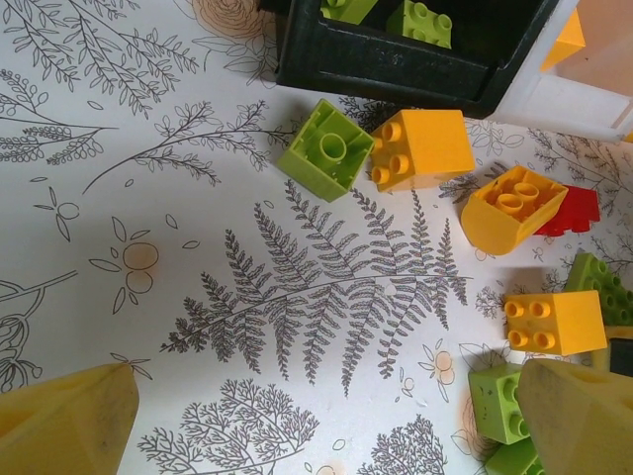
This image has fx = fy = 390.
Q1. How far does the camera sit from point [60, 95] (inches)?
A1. Roughly 5.8 in.

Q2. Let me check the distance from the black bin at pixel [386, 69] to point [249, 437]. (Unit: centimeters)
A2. approx 16.8 cm

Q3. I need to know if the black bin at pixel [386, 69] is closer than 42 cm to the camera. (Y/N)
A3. Y

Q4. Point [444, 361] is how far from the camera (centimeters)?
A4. I'd estimate 20.2 cm.

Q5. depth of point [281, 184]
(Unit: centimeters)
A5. Point [281, 184] sits about 18.1 cm away.

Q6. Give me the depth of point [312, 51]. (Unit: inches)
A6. About 6.0 in.

